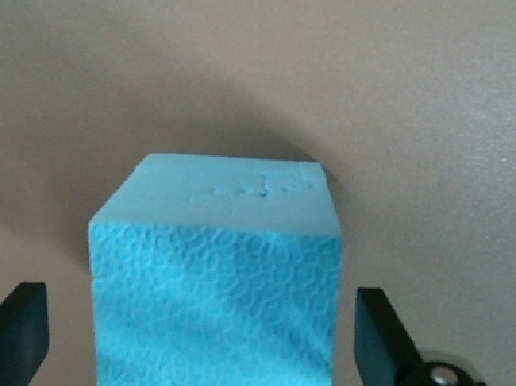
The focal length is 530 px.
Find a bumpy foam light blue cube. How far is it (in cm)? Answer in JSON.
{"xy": [218, 251], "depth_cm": 11.9}
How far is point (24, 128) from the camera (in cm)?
18.3
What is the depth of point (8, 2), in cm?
17.3
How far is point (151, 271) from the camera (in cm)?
12.1
